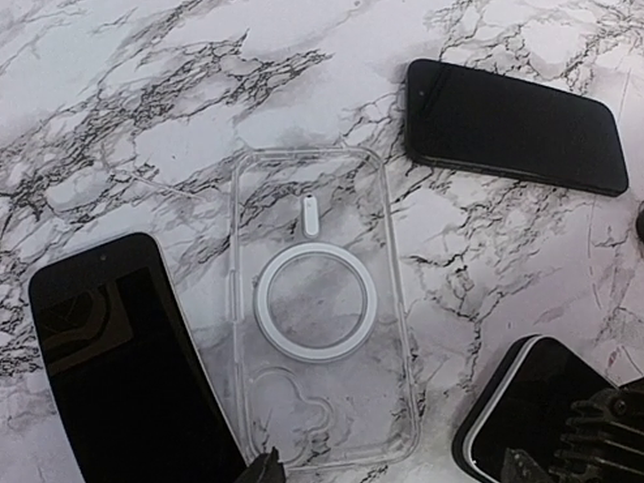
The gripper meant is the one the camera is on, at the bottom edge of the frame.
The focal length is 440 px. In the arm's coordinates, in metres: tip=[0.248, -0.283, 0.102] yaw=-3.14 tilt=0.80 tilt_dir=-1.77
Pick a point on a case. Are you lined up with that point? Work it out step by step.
Case: pixel (323, 388)
Spot straight below the gripper: (351, 440)
Offset right in the image ≈ -0.012 m
Offset up in the image ≈ 0.023 m
Image right, in the arm's axes = (cos(yaw), sin(yaw)) = (cos(-3.14), sin(-3.14)) = (-1.000, -0.002)
Image up, in the arm's axes = (-sin(yaw), cos(yaw)) = (0.002, -1.000)
Move = offset right × image right + offset up × image up = -0.012 × (-1.000, -0.002) + 0.023 × (0.002, -1.000) = (0.012, -0.023) m
Target = tip + move = (0.248, -0.283) + (0.012, -0.023) = (0.260, -0.306) m
Distance to move = √(0.012² + (-0.023)²) = 0.026 m
Lined up (within 0.02 m)? 0.026 ≥ 0.02, so no
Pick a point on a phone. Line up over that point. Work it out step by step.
Phone: pixel (477, 120)
Spot straight below the gripper: (351, 440)
Offset right in the image ≈ 0.068 m
Offset up in the image ≈ 0.166 m
Image right, in the arm's axes = (cos(yaw), sin(yaw)) = (cos(-3.14), sin(-3.14)) = (-1.000, -0.002)
Image up, in the arm's axes = (-sin(yaw), cos(yaw)) = (0.002, -1.000)
Move = offset right × image right + offset up × image up = 0.068 × (-1.000, -0.002) + 0.166 × (0.002, -1.000) = (-0.068, -0.166) m
Target = tip + move = (0.248, -0.283) + (-0.068, -0.166) = (0.180, -0.449) m
Distance to move = √((-0.068)² + (-0.166)²) = 0.179 m
Lined up to begin with (within 0.02 m)? 0.179 ≥ 0.02, so no
